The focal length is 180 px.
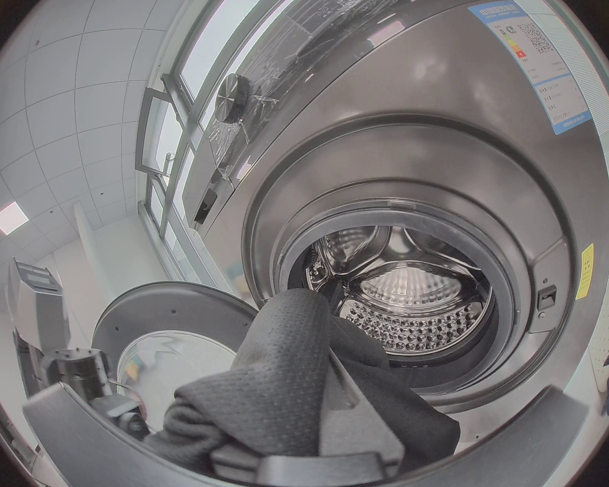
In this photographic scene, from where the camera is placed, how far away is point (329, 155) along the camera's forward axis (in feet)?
0.486

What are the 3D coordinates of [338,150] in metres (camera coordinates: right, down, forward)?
(0.029, -0.081, 0.142)

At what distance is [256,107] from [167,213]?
9.668ft

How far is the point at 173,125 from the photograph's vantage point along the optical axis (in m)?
1.455

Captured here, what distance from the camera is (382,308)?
0.487 metres

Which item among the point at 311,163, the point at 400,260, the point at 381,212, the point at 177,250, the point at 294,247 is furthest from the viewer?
the point at 177,250

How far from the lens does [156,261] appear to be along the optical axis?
116.25 inches

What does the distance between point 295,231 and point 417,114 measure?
16.4 cm

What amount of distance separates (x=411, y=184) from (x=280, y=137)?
0.126 meters

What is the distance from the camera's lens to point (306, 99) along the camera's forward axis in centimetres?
12.7

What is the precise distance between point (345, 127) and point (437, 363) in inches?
14.23

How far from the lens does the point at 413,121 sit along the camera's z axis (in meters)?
0.099

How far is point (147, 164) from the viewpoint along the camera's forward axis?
79.08 inches

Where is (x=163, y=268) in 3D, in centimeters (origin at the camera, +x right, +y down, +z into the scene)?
(-289.5, 49.7, 302.3)

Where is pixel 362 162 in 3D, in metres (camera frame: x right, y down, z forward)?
(0.048, -0.068, 0.138)

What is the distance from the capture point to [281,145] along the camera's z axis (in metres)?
0.161

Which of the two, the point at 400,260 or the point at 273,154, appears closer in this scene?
the point at 273,154

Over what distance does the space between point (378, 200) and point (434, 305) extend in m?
0.439

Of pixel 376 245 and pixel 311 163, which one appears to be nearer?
pixel 311 163

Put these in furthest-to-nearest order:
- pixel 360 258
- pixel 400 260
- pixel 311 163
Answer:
1. pixel 360 258
2. pixel 400 260
3. pixel 311 163

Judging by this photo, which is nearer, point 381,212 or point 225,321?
point 381,212

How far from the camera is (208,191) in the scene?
9.91 inches

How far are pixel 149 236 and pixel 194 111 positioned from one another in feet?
9.893
